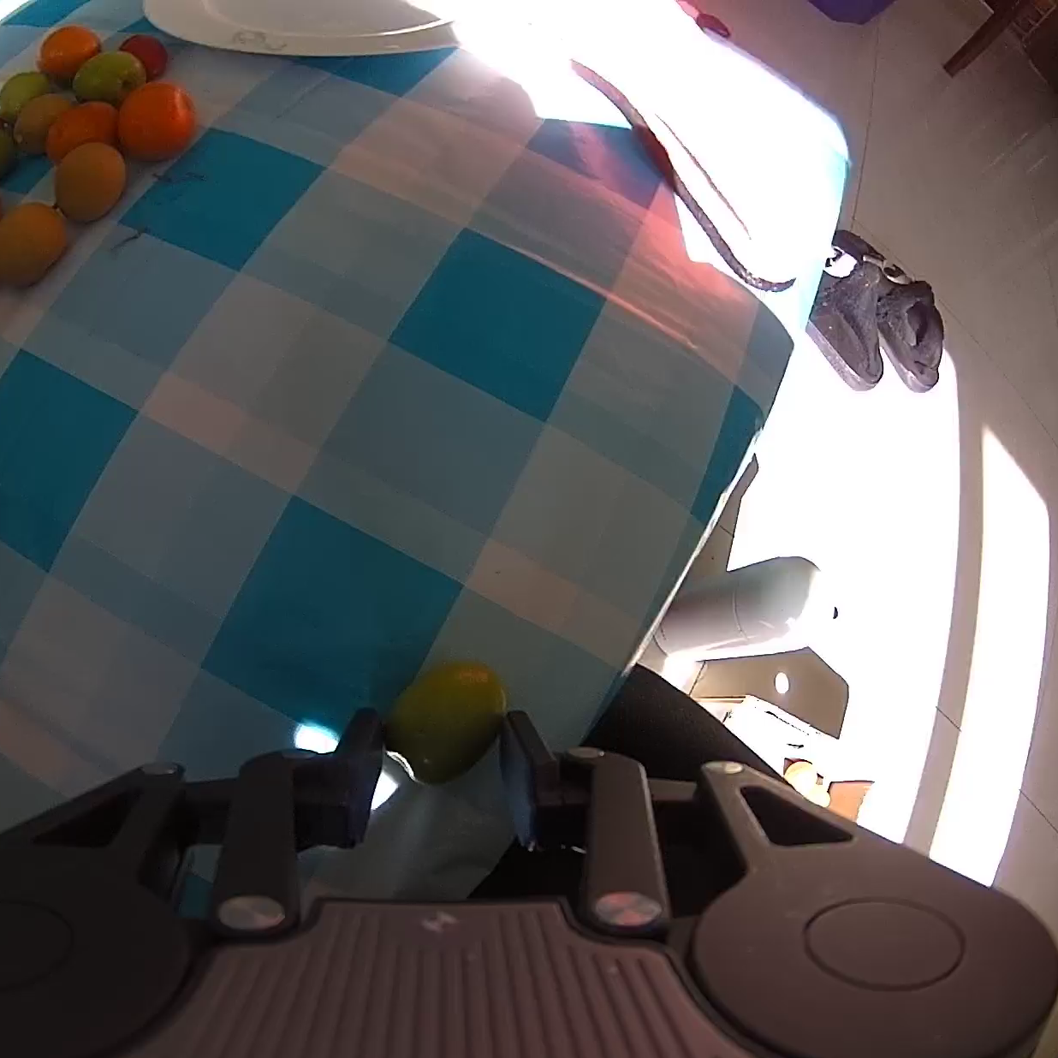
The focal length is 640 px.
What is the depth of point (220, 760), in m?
0.170
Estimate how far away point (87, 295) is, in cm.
17.9
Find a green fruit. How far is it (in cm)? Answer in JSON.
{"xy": [443, 720], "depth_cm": 14.1}
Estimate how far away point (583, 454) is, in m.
0.196
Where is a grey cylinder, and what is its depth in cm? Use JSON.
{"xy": [771, 604], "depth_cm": 37.4}
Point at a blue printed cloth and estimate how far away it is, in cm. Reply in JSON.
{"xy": [395, 380], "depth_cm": 19.1}
